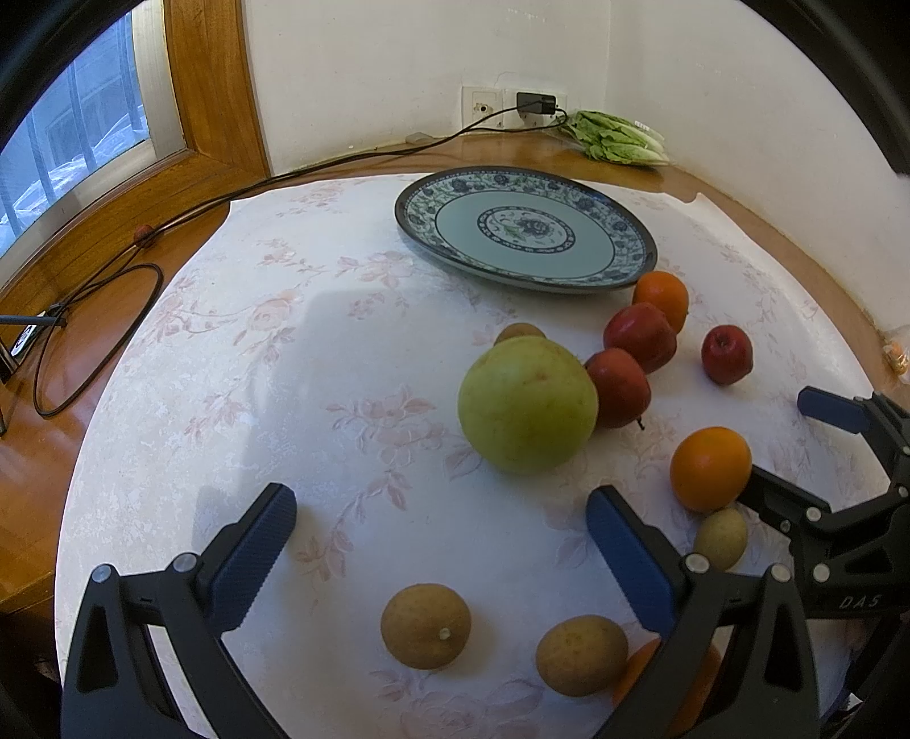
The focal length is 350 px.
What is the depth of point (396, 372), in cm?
14.5
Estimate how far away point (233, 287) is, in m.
0.192
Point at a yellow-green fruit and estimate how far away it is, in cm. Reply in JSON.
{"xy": [526, 398], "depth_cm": 9.2}
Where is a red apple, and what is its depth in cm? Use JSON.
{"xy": [725, 350], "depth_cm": 12.9}
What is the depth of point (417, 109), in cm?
42.2
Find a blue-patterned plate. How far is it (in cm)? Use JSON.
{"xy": [507, 224], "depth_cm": 22.2}
